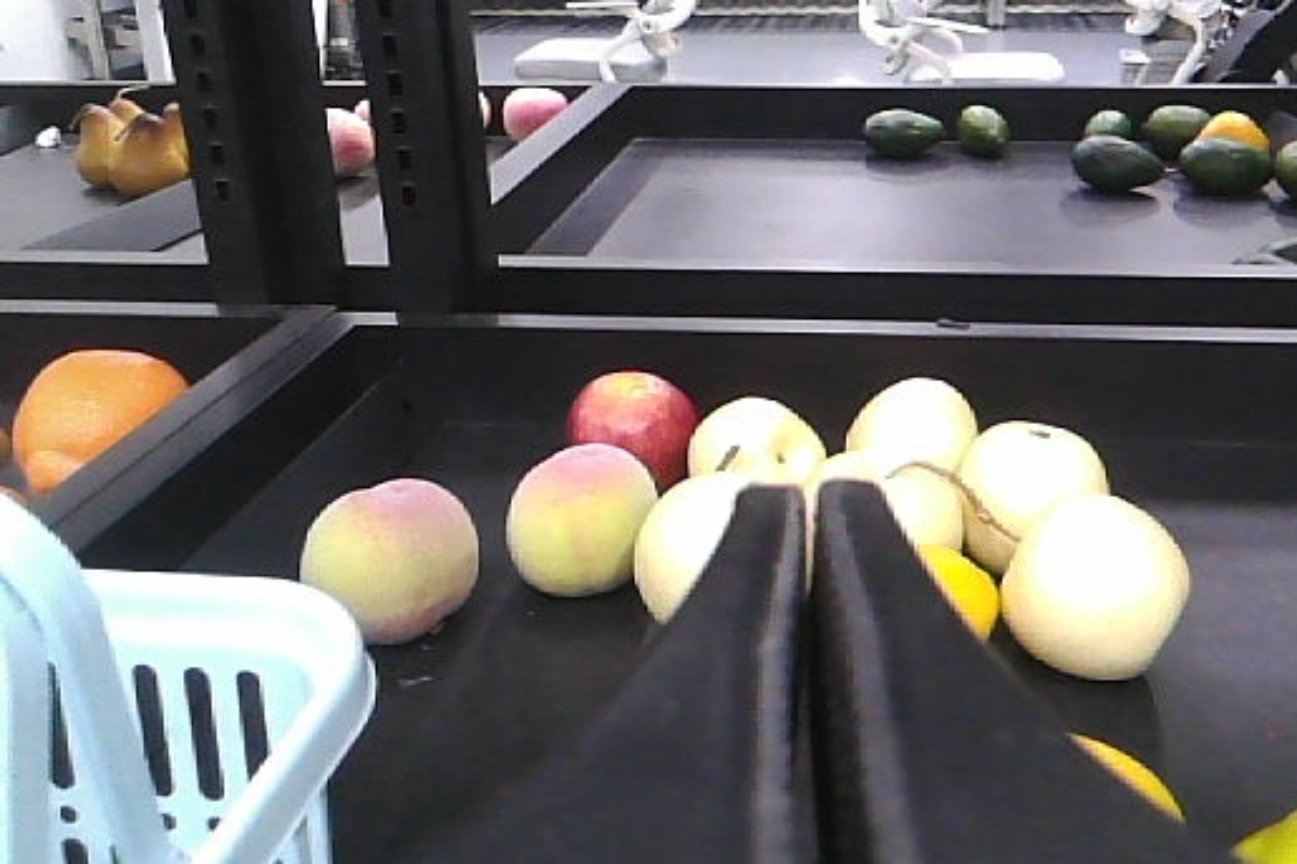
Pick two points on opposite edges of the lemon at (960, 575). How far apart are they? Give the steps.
Real size ≈ 4.1 cm
Endpoints: (937, 545), (994, 621)
Apparent size = √((994 - 937)² + (621 - 545)²) = 95 px
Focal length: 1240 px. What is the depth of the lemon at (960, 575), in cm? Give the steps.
Depth = focal length · real size / apparent size = 1240 · 4.1 / 95 = 53.5 cm
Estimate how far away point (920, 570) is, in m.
0.097
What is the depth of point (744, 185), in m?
1.350
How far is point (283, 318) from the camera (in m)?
0.834
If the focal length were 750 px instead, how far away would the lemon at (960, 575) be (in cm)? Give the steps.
Depth = focal length · real size / apparent size = 750 · 4.1 / 95 = 32.4 cm
